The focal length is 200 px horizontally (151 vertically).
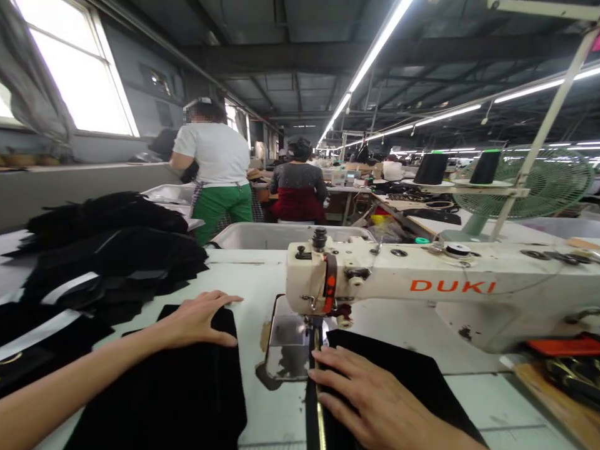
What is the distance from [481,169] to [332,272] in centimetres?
59.0

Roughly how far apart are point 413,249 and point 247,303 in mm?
344

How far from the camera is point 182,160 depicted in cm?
102.2

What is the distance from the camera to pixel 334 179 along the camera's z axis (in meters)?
1.92

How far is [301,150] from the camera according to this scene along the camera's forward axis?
140.5cm

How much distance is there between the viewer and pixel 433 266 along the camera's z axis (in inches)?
9.16

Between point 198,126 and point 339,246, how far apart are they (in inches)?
44.06

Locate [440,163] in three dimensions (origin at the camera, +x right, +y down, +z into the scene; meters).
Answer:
(0.360, -0.210, 0.475)

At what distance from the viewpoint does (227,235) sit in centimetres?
101.6

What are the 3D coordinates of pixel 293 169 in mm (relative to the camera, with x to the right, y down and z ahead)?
(-45, -551, 1442)

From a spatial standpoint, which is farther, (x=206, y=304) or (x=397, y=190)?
(x=397, y=190)

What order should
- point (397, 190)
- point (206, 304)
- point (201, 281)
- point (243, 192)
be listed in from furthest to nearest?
point (397, 190), point (243, 192), point (201, 281), point (206, 304)

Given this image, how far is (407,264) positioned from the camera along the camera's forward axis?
0.24 m

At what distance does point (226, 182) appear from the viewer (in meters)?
1.16

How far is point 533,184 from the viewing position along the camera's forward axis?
1.851ft

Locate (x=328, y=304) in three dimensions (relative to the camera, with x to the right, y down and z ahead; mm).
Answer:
(31, 114, 211)

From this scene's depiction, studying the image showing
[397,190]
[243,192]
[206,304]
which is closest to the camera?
[206,304]

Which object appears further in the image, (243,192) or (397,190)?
(397,190)

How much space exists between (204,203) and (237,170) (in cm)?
32.6

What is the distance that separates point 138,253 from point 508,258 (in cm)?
69.5

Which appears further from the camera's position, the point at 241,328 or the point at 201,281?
the point at 201,281

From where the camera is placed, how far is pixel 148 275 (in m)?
0.41

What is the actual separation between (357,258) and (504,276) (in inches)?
7.29
